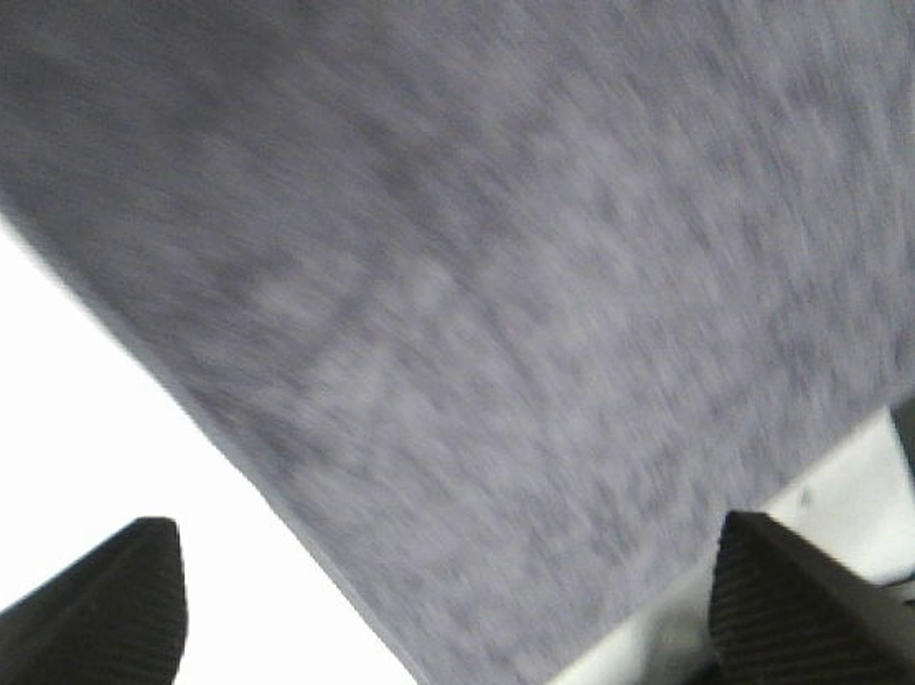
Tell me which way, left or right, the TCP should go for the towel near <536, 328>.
right

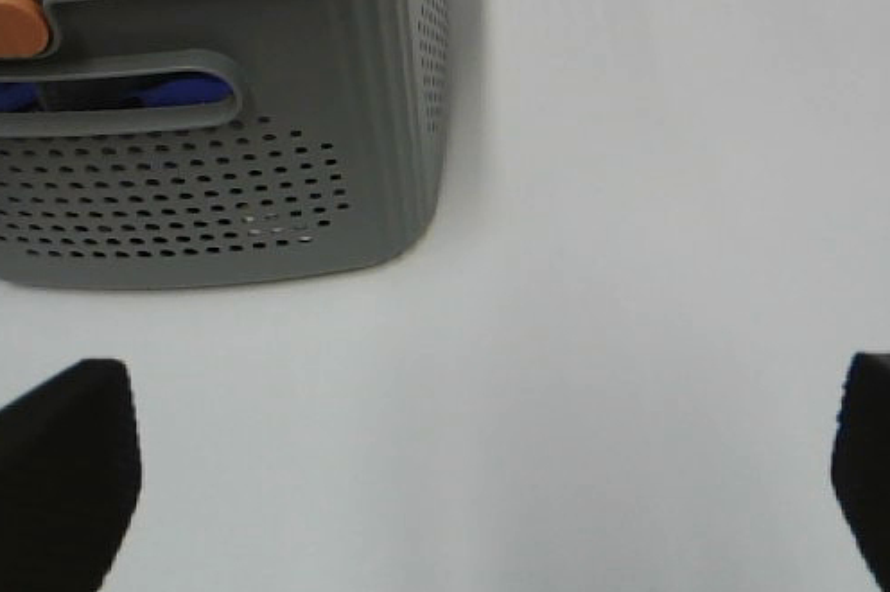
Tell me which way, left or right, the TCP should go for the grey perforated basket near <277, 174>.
left

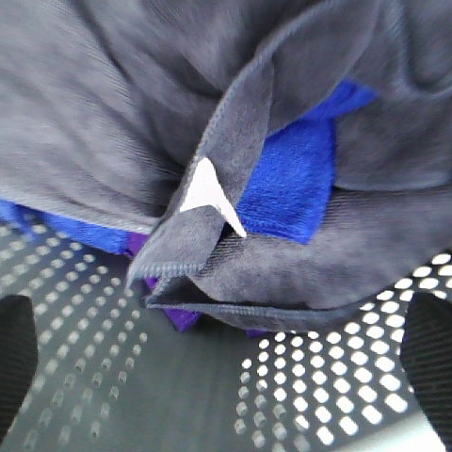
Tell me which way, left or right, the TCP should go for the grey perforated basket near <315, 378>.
right

